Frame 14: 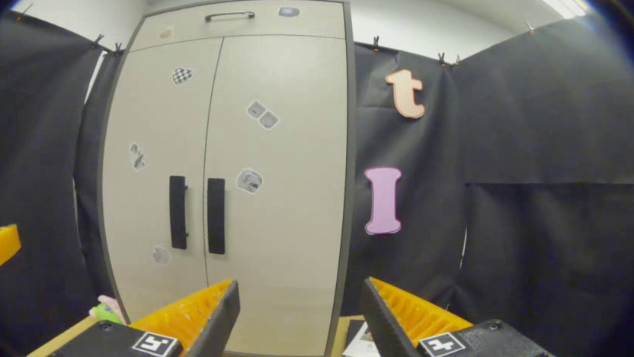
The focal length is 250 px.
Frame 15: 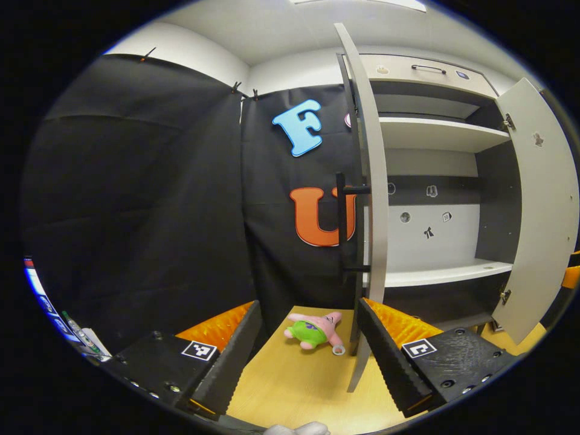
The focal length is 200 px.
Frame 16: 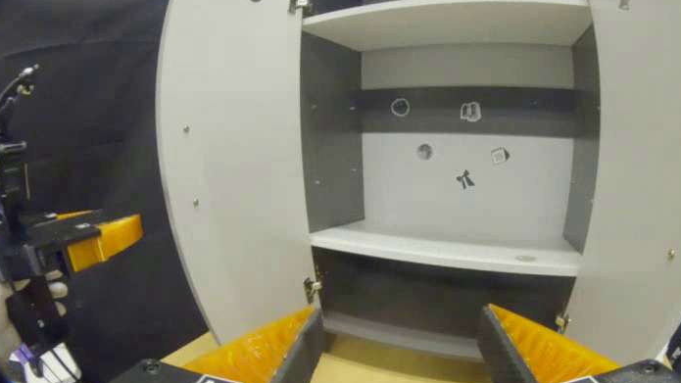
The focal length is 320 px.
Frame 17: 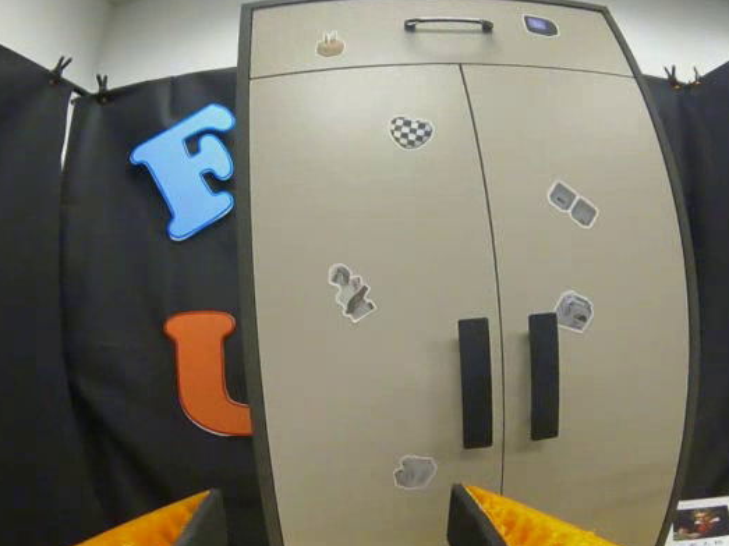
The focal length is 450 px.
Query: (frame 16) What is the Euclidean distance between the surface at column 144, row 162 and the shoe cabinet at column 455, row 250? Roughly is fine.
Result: Roughly 1175 mm in a straight line.
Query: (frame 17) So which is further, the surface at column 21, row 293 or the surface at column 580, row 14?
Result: Farther: the surface at column 21, row 293
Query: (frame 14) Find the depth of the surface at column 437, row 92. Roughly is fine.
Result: Roughly 1076 mm.
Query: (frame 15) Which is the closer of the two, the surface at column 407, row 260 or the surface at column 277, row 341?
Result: The surface at column 407, row 260.
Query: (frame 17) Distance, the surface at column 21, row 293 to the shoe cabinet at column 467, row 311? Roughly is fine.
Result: Roughly 903 mm in a straight line.
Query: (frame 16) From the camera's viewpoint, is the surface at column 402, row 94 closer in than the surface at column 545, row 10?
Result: No.
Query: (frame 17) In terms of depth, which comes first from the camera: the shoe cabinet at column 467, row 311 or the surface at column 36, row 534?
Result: That would be the shoe cabinet at column 467, row 311.
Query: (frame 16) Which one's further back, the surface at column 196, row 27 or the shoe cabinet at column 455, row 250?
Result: Probably the shoe cabinet at column 455, row 250.
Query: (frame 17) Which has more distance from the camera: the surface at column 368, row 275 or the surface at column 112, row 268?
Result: Looks like the surface at column 112, row 268.
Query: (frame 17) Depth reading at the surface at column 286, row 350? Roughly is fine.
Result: Around 469 mm.
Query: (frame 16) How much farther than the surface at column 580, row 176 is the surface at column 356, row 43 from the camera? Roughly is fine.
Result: 146 mm more distance.
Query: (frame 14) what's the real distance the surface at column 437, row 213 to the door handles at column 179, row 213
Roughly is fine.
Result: ~1059 mm
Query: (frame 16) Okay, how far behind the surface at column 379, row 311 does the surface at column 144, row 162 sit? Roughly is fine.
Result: 424 mm behind.
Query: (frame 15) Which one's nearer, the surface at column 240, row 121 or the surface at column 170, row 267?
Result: The surface at column 170, row 267 is nearer the lens.
